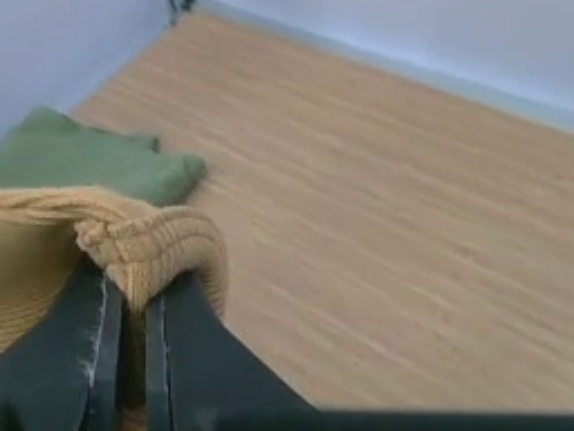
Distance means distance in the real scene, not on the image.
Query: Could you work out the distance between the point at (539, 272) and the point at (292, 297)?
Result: 195 mm.
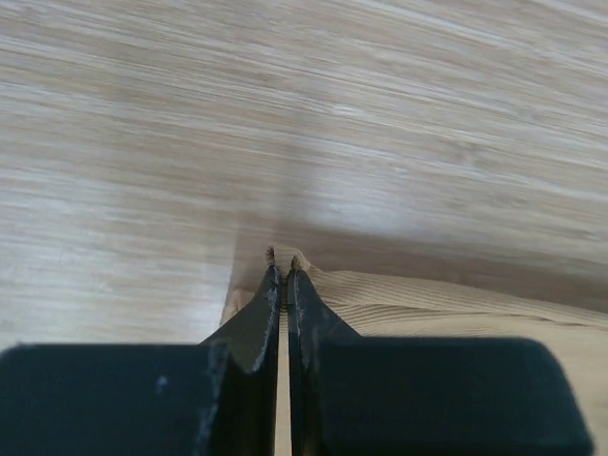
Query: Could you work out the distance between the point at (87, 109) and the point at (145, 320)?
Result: 97 mm.
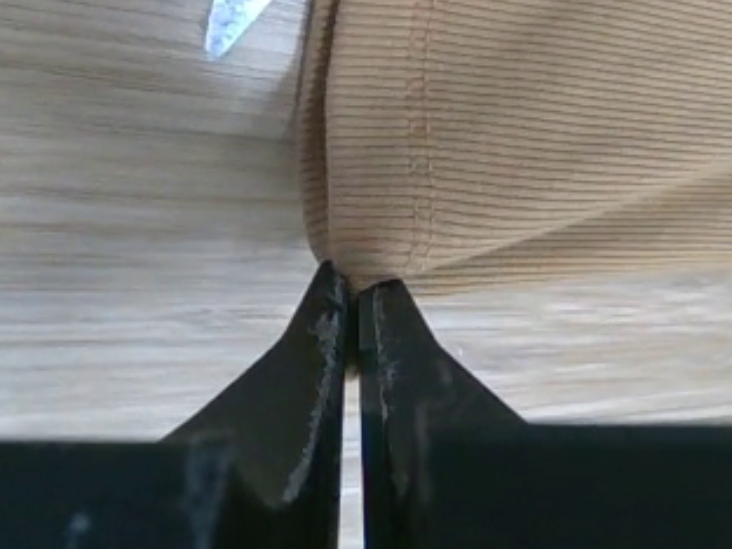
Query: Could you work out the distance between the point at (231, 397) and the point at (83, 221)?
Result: 62 mm.
